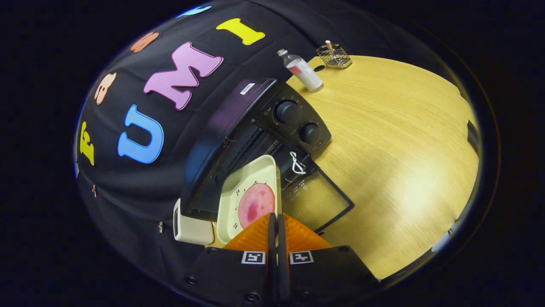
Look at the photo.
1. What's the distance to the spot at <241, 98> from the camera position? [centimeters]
Maybe 20.4 cm.
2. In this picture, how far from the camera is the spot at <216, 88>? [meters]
0.552 m, roughly.
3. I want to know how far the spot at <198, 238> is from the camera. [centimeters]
Around 38.3 cm.
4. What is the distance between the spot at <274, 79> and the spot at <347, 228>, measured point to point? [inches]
Somewhere around 11.5 in.
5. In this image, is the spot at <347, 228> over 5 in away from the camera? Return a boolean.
True
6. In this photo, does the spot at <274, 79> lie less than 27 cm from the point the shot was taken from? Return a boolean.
True
